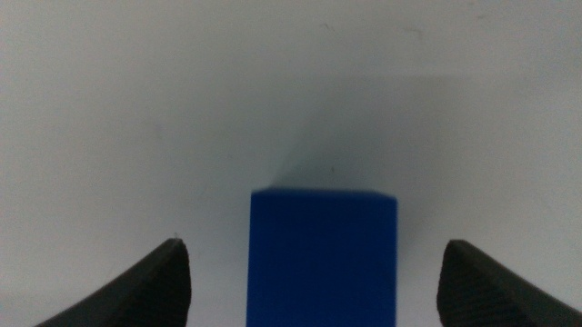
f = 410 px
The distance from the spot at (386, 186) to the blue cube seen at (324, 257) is six centimetres.
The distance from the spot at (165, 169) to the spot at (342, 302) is ten centimetres.
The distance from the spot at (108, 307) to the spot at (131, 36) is fifteen centimetres.
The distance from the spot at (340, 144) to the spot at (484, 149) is six centimetres.
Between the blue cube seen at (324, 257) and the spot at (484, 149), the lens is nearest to the blue cube seen at (324, 257).
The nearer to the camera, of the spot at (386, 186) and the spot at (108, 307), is the spot at (108, 307).
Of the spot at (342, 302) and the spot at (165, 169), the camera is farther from the spot at (165, 169).
